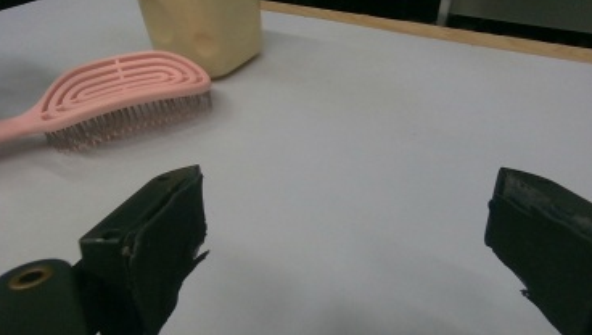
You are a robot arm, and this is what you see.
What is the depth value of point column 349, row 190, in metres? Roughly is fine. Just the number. 0.21
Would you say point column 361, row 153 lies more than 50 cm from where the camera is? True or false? False.
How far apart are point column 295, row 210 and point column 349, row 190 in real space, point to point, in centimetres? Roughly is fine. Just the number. 3
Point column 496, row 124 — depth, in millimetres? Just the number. 246
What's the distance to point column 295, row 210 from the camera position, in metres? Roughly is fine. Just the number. 0.20
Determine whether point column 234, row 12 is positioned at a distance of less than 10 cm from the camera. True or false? False.
